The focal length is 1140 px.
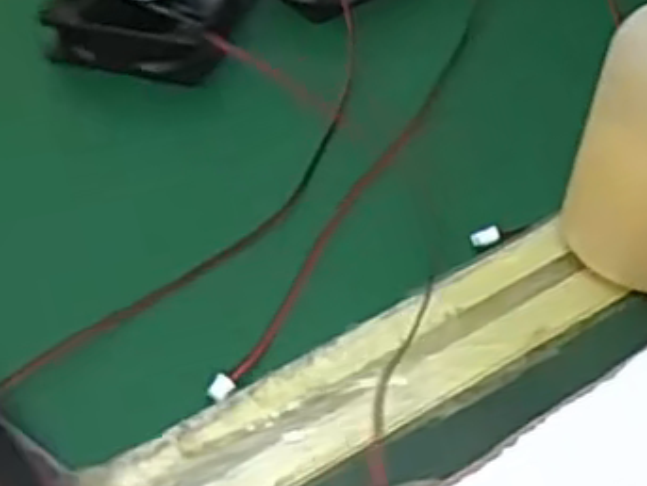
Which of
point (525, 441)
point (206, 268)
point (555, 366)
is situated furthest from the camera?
point (206, 268)

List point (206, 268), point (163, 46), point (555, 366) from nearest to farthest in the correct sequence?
point (555, 366) → point (206, 268) → point (163, 46)

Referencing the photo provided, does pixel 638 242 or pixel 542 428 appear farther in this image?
pixel 638 242

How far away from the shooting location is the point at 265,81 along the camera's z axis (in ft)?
1.664

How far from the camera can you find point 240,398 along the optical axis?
0.391 m

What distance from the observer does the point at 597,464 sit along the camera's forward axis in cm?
35.3

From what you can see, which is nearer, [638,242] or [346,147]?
[638,242]

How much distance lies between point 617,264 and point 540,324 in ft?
0.116

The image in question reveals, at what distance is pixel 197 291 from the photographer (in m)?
0.451

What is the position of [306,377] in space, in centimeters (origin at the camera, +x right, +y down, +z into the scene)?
(-0.6, 4.7, 39.6)

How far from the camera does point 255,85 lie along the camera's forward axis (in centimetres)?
51.1

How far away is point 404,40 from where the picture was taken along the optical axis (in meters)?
0.537

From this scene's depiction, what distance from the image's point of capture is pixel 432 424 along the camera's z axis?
0.385 metres

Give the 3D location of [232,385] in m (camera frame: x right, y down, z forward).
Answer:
(-0.032, 0.050, 0.394)

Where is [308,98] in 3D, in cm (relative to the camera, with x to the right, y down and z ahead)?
(-0.7, -6.3, 50.0)

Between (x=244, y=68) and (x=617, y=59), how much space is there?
184 mm

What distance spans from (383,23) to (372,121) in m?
0.079

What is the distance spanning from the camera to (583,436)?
1.178 ft

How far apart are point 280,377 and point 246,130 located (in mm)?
160

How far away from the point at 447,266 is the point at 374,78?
0.118 m

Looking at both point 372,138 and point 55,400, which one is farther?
point 372,138

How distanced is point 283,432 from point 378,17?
245 millimetres

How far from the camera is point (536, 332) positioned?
1.349ft
